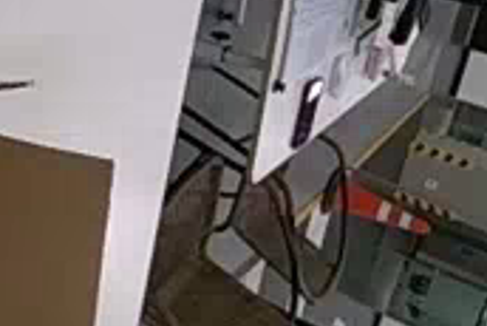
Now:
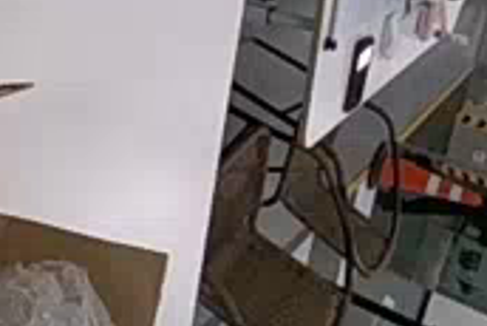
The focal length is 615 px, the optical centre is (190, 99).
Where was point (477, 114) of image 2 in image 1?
[430, 143]
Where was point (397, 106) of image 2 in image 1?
[349, 137]
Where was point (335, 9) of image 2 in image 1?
[285, 55]
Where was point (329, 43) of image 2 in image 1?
[278, 86]
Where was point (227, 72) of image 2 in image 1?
[172, 124]
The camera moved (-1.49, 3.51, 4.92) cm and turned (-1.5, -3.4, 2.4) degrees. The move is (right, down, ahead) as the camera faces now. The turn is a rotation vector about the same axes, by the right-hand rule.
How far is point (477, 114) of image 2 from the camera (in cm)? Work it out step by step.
Match in image 1: (430, 143)
Lens distortion: small
With the camera's turn undone = (430, 143) rotated by (1.5, 3.4, -2.4) degrees = (474, 117)
Parallax in x = 474 − 477 = -3 px, too small to triangulate
Depth ≈ 776.6 cm
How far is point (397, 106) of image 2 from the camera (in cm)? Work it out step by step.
Match in image 1: (349, 137)
Lens distortion: small
With the camera's turn undone = (349, 137) rotated by (1.5, 3.4, -2.4) degrees = (390, 114)
Parallax in y = 114 − 106 = 8 px, too small to triangulate
Depth ≈ 560.0 cm
